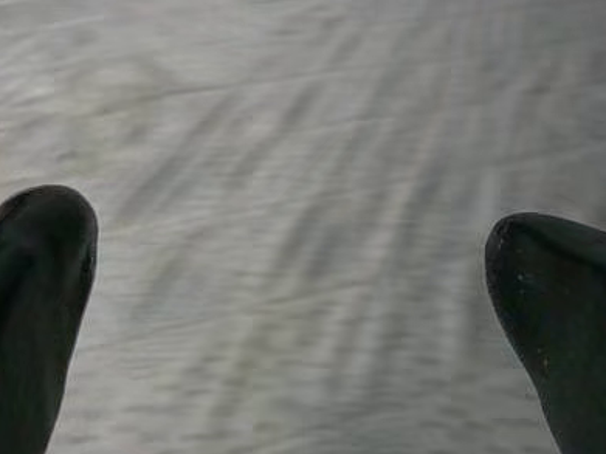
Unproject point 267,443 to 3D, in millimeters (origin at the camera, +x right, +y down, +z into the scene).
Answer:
(-23, 134, 395)

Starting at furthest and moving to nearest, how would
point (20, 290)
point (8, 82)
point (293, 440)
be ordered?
1. point (8, 82)
2. point (293, 440)
3. point (20, 290)

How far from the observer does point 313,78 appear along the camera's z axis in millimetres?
709

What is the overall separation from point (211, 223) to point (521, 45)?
1.657ft

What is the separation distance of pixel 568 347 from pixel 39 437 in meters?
0.069

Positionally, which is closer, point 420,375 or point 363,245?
point 420,375

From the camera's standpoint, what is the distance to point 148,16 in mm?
795

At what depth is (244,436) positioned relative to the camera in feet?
1.304

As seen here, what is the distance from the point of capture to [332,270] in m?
0.504

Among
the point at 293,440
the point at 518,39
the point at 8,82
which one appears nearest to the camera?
the point at 293,440

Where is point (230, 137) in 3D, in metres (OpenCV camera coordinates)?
(-0.073, -0.089, 0.617)

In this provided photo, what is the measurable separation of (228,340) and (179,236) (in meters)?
0.111

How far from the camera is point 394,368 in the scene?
1.464 ft

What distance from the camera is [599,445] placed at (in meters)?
0.079

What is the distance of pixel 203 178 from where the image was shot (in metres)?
0.569

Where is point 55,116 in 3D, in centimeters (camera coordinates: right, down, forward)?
(-25.4, -11.2, 62.3)

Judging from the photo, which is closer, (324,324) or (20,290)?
(20,290)

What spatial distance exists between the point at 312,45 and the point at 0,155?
1.260 feet

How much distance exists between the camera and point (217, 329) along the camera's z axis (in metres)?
0.452

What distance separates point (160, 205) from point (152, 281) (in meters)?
0.086

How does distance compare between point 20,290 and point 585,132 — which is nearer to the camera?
point 20,290

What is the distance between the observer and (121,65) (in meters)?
0.701

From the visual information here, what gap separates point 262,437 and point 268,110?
14.22 inches
